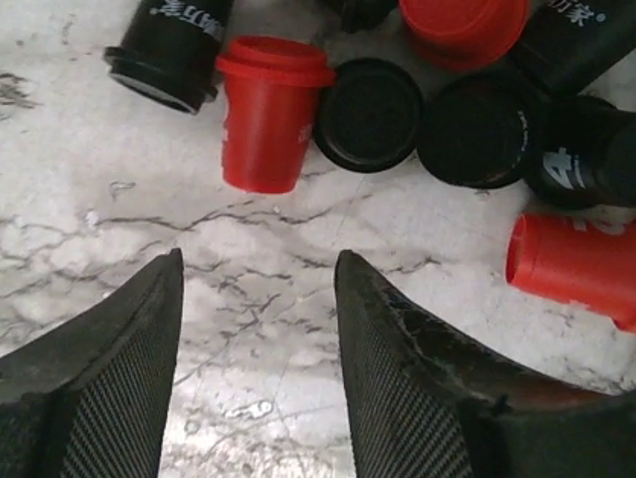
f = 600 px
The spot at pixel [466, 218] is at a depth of 21 cm.
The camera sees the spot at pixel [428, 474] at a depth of 7 cm.
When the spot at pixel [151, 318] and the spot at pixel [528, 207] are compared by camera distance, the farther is the spot at pixel [528, 207].
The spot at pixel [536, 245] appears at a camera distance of 19 cm.
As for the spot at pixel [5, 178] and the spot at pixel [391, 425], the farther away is the spot at pixel [5, 178].
